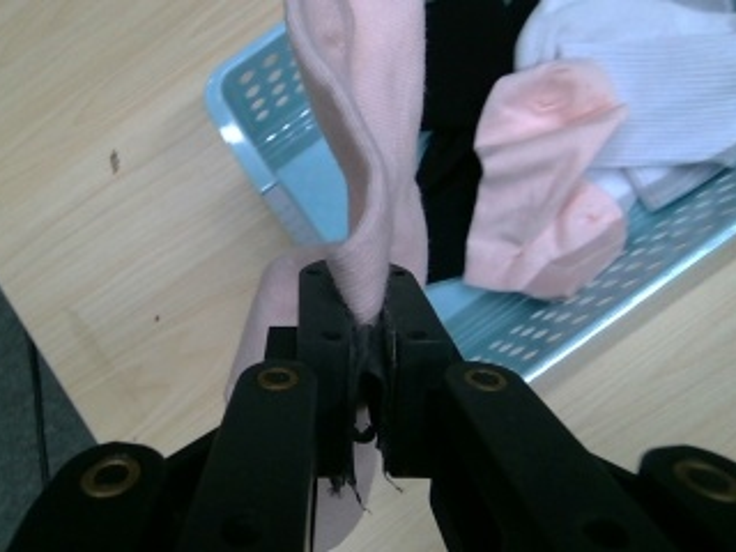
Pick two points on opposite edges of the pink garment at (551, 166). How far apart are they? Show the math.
Real span ≈ 12.9 cm
Edges: (541, 298), (559, 64)
Apparent span = √((559 − 541)² + (298 − 64)²) = 235 px
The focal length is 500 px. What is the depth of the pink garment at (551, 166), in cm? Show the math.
Distance from the camera = focal length × real span ÷ apparent span = 500 × 12.9 ÷ 235 = 27.4 cm
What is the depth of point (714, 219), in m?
0.242
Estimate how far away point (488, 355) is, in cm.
28.1
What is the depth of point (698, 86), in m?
0.276
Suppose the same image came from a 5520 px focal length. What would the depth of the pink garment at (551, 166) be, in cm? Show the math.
Distance from the camera = focal length × real span ÷ apparent span = 5520 × 12.9 ÷ 235 = 303.0 cm
